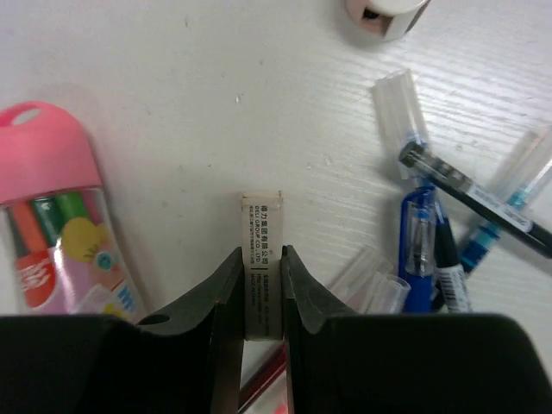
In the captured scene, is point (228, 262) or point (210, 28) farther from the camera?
point (210, 28)

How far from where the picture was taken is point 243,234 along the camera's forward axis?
125 mm

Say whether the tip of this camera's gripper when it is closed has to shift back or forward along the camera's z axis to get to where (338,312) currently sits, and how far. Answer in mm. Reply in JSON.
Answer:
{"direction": "back", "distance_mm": 72}

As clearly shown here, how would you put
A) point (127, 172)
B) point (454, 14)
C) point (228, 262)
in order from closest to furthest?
point (228, 262) < point (454, 14) < point (127, 172)

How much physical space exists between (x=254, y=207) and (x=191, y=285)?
68mm

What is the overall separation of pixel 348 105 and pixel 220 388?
0.125 meters

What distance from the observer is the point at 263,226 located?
126 millimetres

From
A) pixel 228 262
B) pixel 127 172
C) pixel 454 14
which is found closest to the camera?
pixel 228 262

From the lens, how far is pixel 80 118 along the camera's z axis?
164 mm

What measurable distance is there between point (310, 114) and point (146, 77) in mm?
79

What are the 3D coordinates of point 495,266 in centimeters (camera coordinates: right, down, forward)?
(10.0, 2.6, 15.6)

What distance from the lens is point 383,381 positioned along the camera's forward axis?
1.16 inches

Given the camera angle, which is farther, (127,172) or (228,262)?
(127,172)

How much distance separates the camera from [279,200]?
12.7 centimetres

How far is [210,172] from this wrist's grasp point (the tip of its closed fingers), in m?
0.047

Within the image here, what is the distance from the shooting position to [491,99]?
0.146 meters

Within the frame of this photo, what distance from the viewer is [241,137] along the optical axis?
0.158 metres

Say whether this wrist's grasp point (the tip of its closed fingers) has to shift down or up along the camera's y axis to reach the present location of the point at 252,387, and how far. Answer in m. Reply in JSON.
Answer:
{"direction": "down", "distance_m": 0.071}

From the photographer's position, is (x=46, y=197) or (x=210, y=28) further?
(x=210, y=28)

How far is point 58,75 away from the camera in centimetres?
16.3

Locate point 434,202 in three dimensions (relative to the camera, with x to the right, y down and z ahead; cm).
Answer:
(6.5, -0.3, 14.1)

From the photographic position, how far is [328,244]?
0.161m

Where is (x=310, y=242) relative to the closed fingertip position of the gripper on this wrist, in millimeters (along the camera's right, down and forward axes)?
(21, -3, 13)

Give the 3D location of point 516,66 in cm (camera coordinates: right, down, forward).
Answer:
(10.2, -6.1, 14.3)

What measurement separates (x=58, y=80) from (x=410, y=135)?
0.169 m

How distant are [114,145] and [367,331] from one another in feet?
0.539

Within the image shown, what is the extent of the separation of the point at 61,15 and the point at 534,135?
0.727ft
